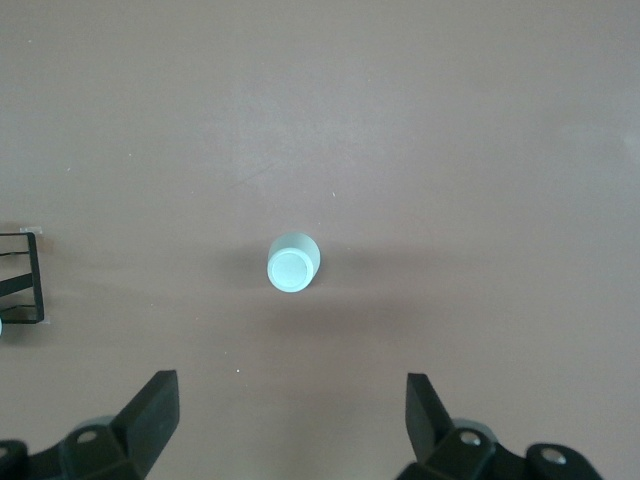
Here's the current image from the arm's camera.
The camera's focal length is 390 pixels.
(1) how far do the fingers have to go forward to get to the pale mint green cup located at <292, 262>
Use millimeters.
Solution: About 307 mm along the axis.
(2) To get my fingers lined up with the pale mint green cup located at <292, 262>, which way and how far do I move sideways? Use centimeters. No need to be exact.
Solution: Just about 2 cm left.
